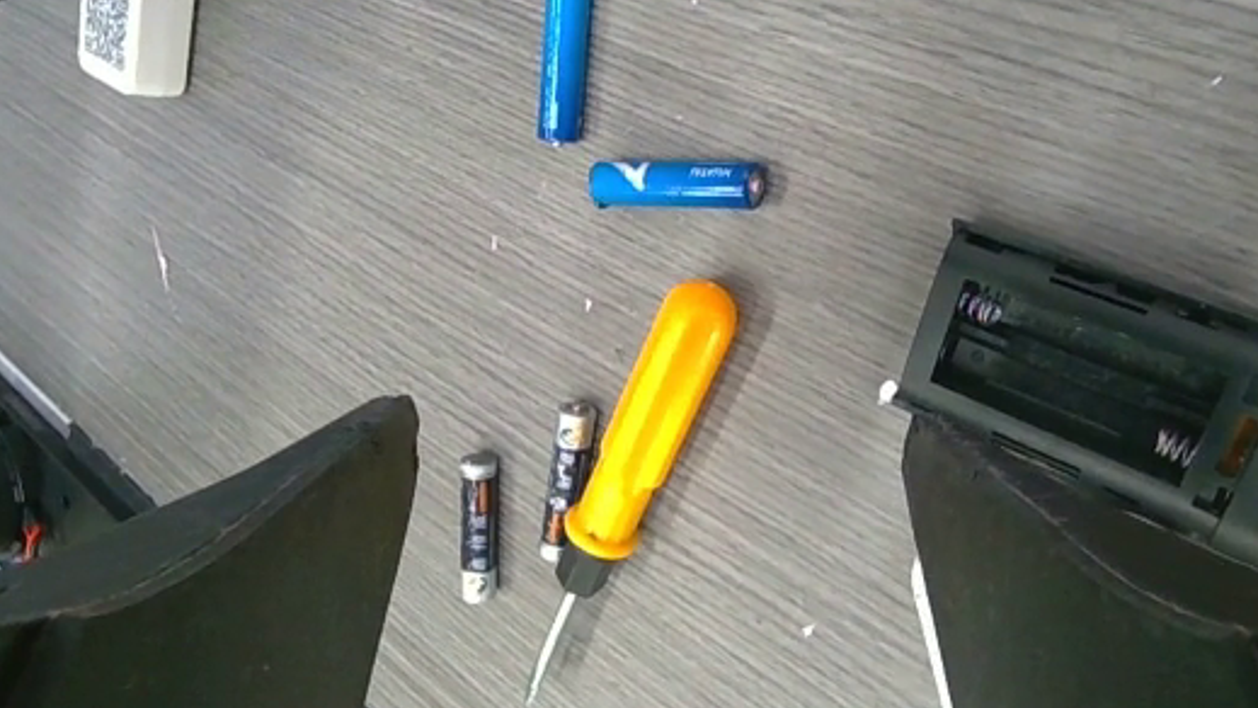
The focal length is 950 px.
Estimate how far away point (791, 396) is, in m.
0.21
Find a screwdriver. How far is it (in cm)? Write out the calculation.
Position in the image: (679, 360)
Opposite edges: (590, 478), (648, 505)
Size in pixels = √((648 − 590)² + (505 − 478)²) = 64 px
Real size ≈ 1.5 cm
Depth = focal length × real size / size in pixels = 950 × 1.5 / 64 = 22.3 cm
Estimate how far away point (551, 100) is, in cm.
22.5
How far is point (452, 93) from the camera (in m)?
0.26
